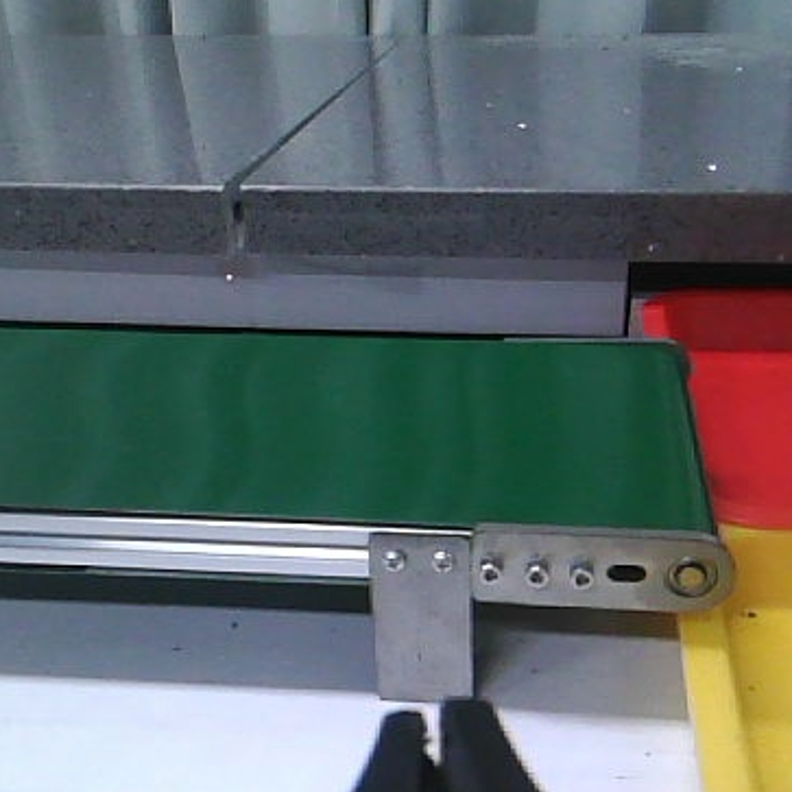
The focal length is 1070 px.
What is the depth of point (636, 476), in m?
0.361
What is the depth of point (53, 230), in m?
0.623
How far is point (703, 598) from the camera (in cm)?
33.5
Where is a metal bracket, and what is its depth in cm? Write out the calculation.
Position in the image: (422, 574)
Opposite edges: (374, 616), (472, 616)
Apparent span = 472 - 374 = 98 px
Real span ≈ 3.3 cm
Depth = focal length × real span / apparent span = 1070 × 3.3 / 98 = 36.0 cm
